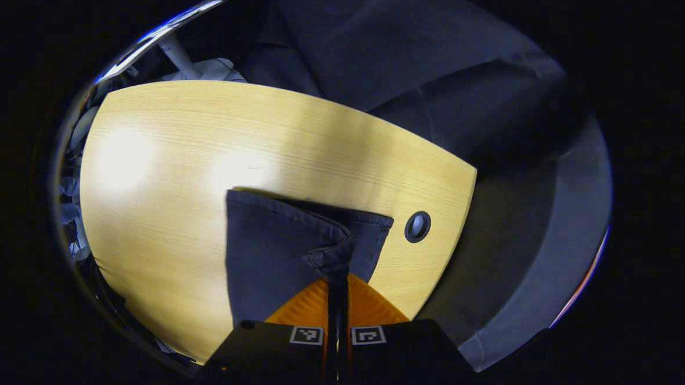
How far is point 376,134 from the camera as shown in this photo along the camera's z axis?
0.23 m

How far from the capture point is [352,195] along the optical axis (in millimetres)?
238

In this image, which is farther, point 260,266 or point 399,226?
point 399,226

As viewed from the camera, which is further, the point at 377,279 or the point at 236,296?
the point at 377,279

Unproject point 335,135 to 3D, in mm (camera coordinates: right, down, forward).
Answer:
(-8, -79, 218)

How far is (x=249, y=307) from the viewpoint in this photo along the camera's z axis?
0.20 metres

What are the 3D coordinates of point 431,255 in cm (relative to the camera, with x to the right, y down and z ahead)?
(17.3, 13.6, 31.3)

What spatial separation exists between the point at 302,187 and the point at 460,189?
0.950 feet

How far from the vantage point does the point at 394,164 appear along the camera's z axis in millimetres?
251

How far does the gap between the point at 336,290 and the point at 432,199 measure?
0.788 ft

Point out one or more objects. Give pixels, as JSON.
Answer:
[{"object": "light wooden table", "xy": [163, 162]}, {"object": "black cloth wall", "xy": [425, 57]}]

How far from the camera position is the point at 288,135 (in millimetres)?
202

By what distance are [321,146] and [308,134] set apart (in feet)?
0.07

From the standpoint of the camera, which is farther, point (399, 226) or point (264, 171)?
point (399, 226)

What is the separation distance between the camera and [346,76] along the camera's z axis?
1.589 ft

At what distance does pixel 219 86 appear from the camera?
16.0cm

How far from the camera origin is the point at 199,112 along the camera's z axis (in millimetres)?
159

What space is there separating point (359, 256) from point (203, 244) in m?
0.22
